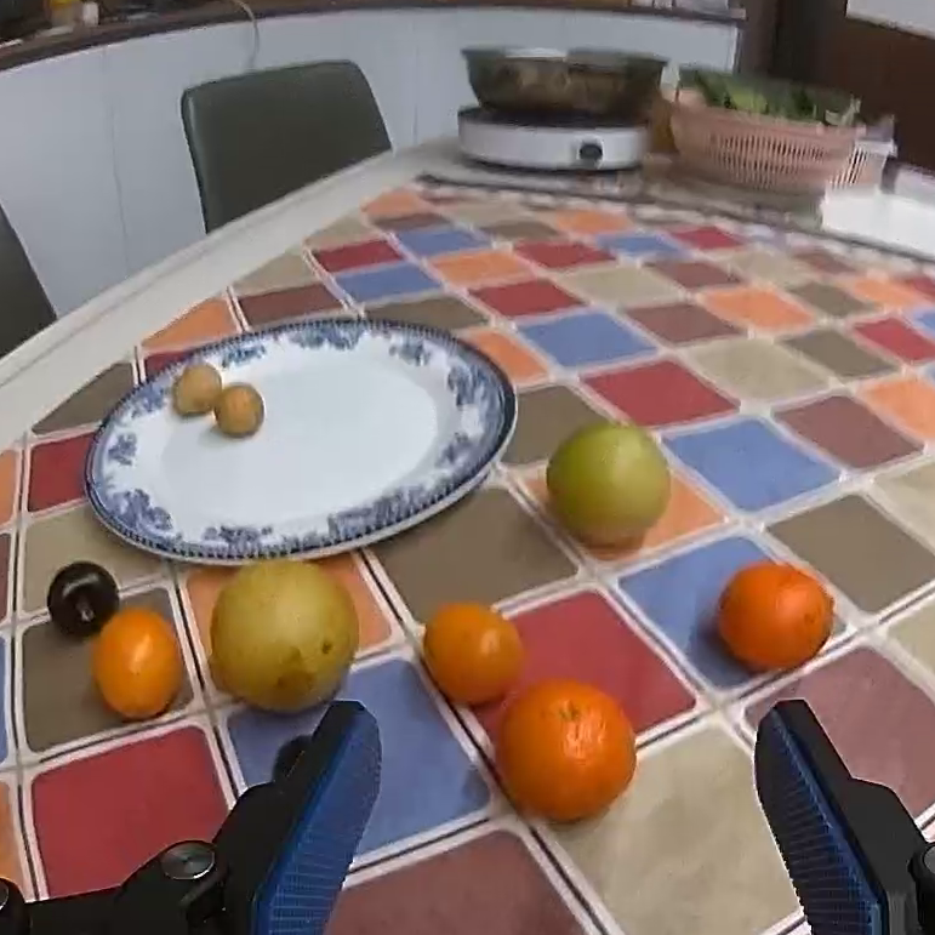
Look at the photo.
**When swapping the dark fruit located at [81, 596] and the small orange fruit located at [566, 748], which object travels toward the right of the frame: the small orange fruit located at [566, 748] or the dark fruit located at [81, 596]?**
the dark fruit

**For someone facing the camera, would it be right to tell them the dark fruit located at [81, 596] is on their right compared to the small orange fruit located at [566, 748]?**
yes

